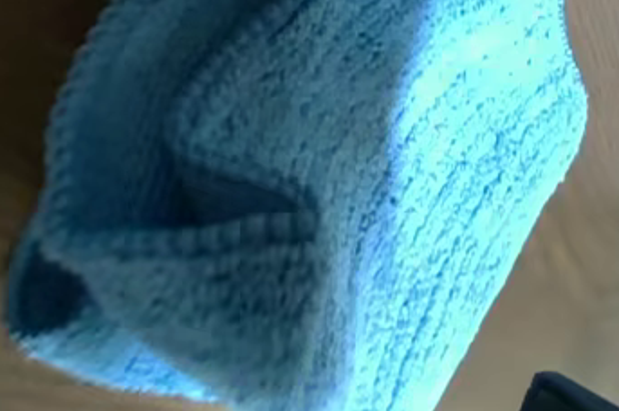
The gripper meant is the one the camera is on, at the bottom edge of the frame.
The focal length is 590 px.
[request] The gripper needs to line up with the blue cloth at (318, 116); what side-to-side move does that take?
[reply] right by 13 millimeters
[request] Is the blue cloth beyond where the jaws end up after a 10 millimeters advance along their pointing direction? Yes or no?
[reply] yes
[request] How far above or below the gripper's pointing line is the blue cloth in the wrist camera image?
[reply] up by 40 millimeters
